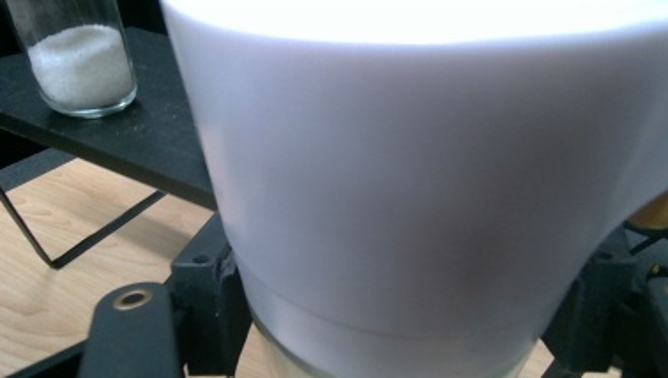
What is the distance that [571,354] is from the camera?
0.242ft

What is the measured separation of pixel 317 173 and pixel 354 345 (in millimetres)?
33

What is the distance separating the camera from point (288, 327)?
67mm

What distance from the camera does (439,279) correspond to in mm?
51

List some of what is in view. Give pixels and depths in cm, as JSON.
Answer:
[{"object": "jar", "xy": [433, 196], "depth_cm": 4.3}]

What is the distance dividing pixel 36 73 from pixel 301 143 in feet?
0.87

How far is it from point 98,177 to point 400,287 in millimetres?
545

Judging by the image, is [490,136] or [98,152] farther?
[98,152]

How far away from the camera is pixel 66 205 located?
1.487 feet

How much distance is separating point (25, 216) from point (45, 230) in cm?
3.8

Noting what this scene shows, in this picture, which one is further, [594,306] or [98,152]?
[98,152]

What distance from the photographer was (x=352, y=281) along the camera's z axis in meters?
0.05

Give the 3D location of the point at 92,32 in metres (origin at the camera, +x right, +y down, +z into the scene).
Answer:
(-0.140, -0.091, 0.228)

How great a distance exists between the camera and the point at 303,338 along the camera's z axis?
6.7 centimetres

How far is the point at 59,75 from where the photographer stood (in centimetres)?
23.0

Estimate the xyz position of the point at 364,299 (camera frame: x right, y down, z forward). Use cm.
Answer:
(0.4, 1.6, 5.4)

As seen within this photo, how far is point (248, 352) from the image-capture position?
329 millimetres

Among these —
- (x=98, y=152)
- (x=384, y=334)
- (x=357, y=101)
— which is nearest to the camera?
(x=357, y=101)
